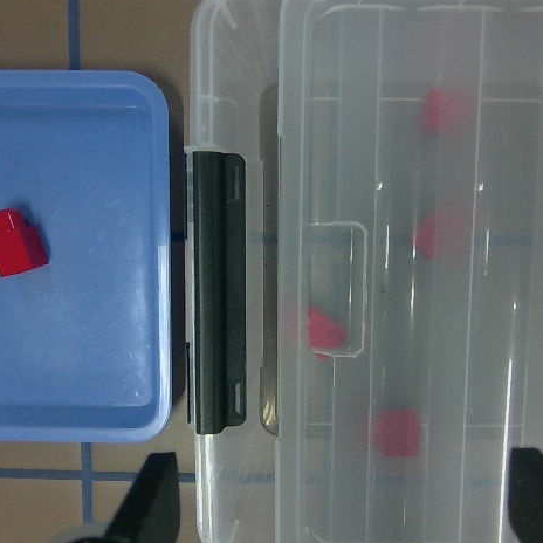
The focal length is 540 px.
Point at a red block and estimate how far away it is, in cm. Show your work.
Location: (15, 246)
Endpoints: (2, 209), (25, 271)
Size in pixels = sqrt((25 - 2)^2 + (271 - 209)^2) = 66 px
Actual size ≈ 5.8 cm
Distance from the camera = focal length * actual size / size in pixels = 540 * 5.8 / 66 = 47.5 cm
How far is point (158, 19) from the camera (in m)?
0.487
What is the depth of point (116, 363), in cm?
52.2
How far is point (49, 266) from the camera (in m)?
0.512
